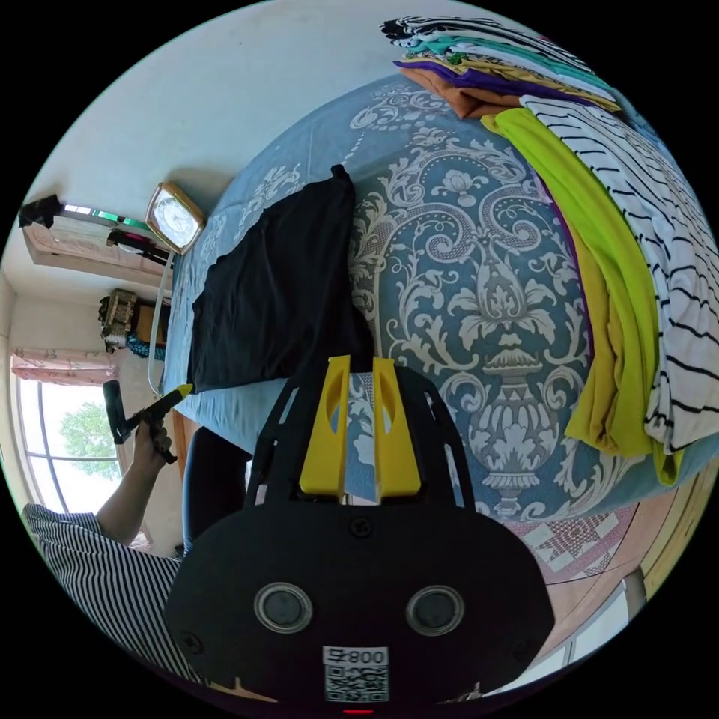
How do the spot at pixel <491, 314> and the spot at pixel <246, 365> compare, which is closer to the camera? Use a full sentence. Between the spot at pixel <491, 314> and the spot at pixel <246, 365>, the one that comes first in depth is the spot at pixel <491, 314>.
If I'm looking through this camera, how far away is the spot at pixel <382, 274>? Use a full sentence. In camera coordinates, the spot at pixel <382, 274> has a depth of 233 mm.
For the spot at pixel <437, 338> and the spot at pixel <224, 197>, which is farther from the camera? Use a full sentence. Of the spot at pixel <437, 338> and the spot at pixel <224, 197>, the more remote from the camera is the spot at pixel <224, 197>.
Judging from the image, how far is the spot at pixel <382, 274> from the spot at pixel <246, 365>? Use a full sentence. A string stretched from the spot at pixel <382, 274> to the spot at pixel <246, 365> would measure 284 mm.
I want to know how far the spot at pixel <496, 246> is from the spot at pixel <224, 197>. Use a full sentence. distance from the spot at pixel <496, 246> to the spot at pixel <224, 197> is roughly 1194 mm
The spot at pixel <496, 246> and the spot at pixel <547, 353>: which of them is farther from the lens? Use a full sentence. Ranking the spot at pixel <496, 246> and the spot at pixel <547, 353> by depth, the farther comes out as the spot at pixel <496, 246>.
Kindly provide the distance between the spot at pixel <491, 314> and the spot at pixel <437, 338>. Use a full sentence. distance from the spot at pixel <491, 314> to the spot at pixel <437, 338> is roughly 57 mm
